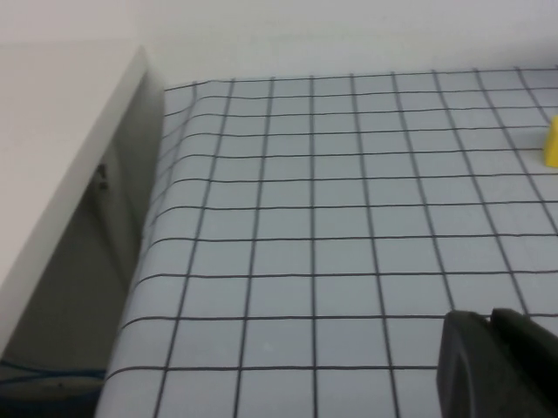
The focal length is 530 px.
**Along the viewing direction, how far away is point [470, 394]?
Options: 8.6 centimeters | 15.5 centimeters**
8.6 centimeters

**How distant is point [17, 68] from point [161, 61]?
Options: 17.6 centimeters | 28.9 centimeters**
17.6 centimeters

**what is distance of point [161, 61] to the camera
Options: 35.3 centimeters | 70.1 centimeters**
70.1 centimeters

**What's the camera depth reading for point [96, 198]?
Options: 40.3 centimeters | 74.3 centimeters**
74.3 centimeters

